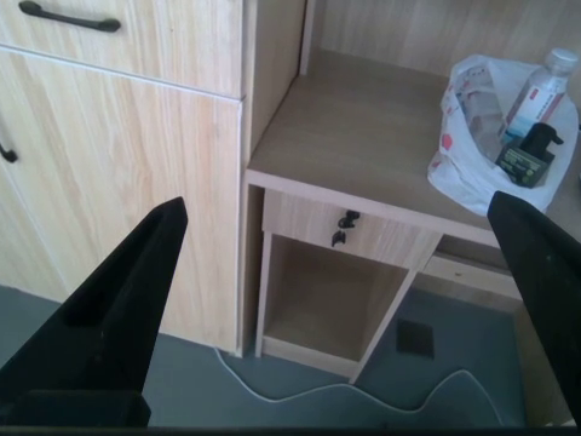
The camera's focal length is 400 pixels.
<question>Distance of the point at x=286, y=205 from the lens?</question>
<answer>582 mm</answer>
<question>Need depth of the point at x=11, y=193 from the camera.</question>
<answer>689 mm</answer>
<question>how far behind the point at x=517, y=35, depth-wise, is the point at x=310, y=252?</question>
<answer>348 mm</answer>
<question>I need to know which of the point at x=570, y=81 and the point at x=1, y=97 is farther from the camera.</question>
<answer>the point at x=570, y=81</answer>
